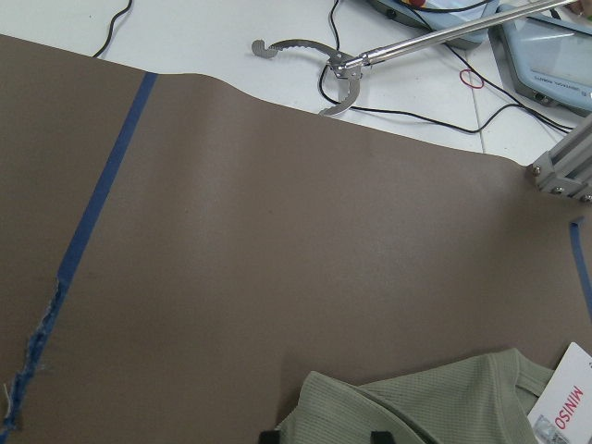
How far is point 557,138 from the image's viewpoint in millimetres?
643

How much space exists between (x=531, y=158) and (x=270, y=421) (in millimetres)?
535

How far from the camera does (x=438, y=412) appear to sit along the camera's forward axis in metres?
0.276

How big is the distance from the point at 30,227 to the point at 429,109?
0.518 m

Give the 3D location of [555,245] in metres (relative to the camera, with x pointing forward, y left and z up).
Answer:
(0.379, -0.229, -0.019)

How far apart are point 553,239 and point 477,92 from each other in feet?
1.157

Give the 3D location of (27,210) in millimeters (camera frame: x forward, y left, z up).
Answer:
(282, 177, 9)

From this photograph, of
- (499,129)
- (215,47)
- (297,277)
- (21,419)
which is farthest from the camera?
(499,129)

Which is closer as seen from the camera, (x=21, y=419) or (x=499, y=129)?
(x=21, y=419)

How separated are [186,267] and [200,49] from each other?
37.3 centimetres

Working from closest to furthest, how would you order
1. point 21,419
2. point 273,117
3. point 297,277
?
point 21,419
point 297,277
point 273,117

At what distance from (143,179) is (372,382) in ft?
0.697

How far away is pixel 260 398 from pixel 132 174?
181mm

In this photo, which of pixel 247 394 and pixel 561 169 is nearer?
pixel 247 394

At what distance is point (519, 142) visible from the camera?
0.617m

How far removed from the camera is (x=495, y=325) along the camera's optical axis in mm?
322

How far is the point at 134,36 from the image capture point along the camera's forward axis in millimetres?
538

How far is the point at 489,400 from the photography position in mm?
289

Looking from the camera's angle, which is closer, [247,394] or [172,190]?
[247,394]

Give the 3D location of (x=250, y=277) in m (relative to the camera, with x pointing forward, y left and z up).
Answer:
(0.294, 0.032, -0.037)

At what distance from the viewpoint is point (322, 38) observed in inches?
24.82

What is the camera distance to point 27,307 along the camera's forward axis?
25.1 cm

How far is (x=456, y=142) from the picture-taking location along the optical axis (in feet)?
1.919
